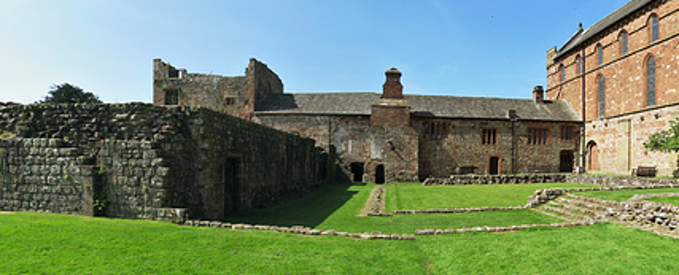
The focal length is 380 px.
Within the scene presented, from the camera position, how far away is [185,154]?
11.0 meters

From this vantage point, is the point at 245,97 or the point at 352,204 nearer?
the point at 352,204

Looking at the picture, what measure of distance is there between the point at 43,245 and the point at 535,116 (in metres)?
34.2

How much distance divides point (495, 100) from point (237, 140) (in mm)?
28715

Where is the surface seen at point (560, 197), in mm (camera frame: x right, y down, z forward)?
(8243, 2252, 13257)

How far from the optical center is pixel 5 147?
1134cm

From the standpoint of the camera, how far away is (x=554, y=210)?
1215 centimetres

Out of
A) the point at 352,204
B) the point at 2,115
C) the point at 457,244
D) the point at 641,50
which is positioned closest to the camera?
the point at 457,244

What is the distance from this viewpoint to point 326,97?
36.8 metres

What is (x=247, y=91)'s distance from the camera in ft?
119

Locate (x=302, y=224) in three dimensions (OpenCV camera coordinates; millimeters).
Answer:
(-940, 2467, 11311)

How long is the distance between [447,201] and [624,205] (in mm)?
7668

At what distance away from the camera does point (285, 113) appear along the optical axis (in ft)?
111

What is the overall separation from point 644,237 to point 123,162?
1228 centimetres

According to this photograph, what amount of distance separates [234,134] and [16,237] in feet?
21.3

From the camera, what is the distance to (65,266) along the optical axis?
602cm

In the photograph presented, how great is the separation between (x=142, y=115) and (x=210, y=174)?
90.8 inches

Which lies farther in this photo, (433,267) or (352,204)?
(352,204)

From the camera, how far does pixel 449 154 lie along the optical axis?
3162 cm

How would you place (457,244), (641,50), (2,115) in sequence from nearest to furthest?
1. (457,244)
2. (2,115)
3. (641,50)

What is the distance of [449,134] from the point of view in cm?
3169

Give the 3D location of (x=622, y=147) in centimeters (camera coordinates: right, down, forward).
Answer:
(2226, 78, 2712)

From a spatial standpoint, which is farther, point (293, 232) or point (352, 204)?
point (352, 204)
